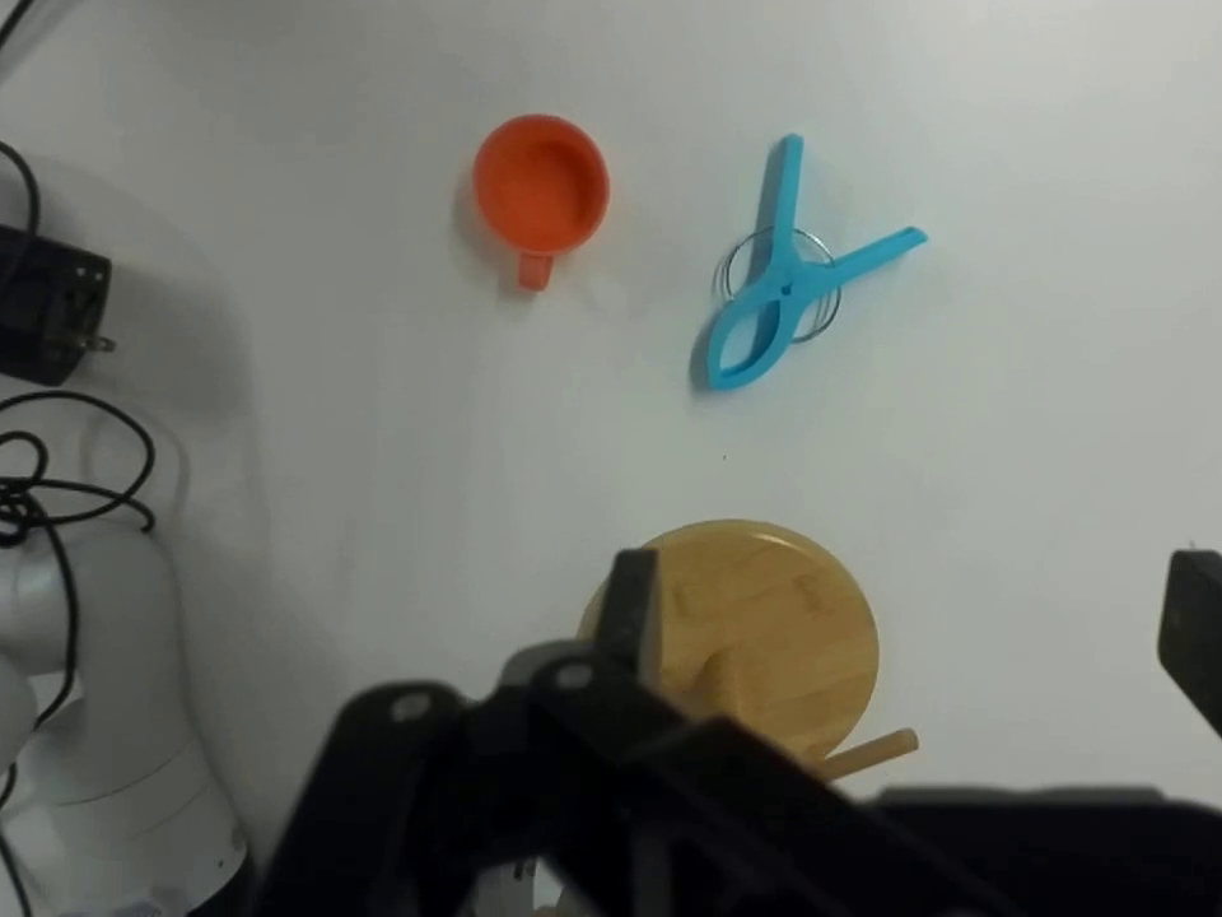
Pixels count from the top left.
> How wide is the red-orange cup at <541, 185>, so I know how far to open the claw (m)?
0.060 meters
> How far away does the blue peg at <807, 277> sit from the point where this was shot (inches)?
17.3 inches
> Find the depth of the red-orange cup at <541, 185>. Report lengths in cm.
42.0 centimeters
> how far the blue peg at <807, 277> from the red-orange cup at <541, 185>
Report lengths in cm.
12.8 centimeters
